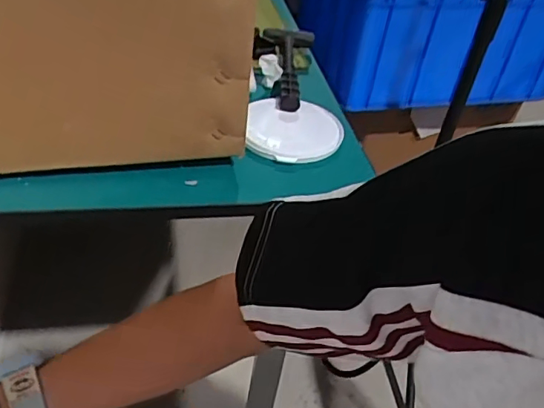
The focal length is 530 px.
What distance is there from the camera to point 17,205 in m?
0.498

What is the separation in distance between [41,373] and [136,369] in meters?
0.066

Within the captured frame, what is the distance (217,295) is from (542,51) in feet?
4.017

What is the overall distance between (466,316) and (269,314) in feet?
0.548

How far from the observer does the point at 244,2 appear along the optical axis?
0.514 meters

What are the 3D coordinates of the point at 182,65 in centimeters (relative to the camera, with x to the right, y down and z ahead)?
(-8.1, -12.6, 48.4)

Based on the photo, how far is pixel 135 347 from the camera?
1.311ft

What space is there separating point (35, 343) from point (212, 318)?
101.7cm

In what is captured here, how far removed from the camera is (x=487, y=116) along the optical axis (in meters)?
1.574

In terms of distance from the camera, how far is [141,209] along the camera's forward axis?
1.703ft

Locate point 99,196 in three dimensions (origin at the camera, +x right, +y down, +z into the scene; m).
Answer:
(-0.168, -0.007, 0.518)

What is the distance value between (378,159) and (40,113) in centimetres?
122.4

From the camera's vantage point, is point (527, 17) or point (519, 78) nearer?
point (527, 17)

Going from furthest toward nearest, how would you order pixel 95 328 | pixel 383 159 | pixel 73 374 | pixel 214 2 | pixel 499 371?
1. pixel 383 159
2. pixel 95 328
3. pixel 214 2
4. pixel 73 374
5. pixel 499 371

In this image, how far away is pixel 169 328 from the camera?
0.408 meters

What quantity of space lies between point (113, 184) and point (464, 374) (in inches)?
15.68

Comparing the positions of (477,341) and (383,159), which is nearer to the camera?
(477,341)

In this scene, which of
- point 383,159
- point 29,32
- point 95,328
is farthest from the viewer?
point 383,159

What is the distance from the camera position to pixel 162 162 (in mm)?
555

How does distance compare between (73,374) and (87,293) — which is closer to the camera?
(73,374)

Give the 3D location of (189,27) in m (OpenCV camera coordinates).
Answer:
(-0.086, -0.184, 0.552)

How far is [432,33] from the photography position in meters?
1.235

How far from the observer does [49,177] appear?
537 millimetres
